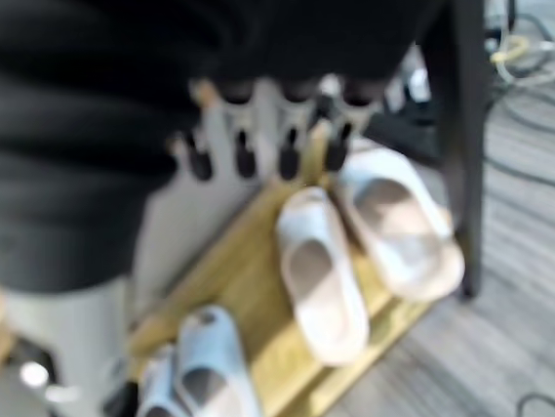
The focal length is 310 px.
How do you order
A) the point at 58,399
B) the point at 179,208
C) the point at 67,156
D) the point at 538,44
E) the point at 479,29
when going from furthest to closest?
1. the point at 538,44
2. the point at 179,208
3. the point at 479,29
4. the point at 58,399
5. the point at 67,156

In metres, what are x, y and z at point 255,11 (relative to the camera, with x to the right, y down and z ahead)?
(-0.006, -0.050, 0.083)

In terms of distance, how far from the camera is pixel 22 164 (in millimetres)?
68

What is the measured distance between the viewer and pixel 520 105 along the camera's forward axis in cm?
79.6

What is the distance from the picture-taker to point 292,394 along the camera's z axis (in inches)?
15.54

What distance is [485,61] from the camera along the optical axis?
0.186 m

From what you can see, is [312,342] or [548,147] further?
[548,147]

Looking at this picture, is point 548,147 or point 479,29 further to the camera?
point 548,147

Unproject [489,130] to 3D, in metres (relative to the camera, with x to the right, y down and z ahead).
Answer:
(0.534, -0.195, 0.800)

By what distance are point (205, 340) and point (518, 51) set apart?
1102 millimetres

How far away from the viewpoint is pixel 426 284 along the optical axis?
366 millimetres

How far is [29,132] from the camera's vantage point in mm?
65

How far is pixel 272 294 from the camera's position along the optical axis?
19.30 inches

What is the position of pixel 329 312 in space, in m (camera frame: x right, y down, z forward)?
(0.069, 0.138, 0.401)

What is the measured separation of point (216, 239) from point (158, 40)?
1.612 feet

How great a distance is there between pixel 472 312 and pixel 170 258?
58.8 centimetres

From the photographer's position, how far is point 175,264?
0.520 metres

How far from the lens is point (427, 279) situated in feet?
1.207

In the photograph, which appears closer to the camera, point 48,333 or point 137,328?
point 48,333

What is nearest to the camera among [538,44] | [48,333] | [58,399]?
[48,333]

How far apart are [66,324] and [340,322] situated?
341 millimetres

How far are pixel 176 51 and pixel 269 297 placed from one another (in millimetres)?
460
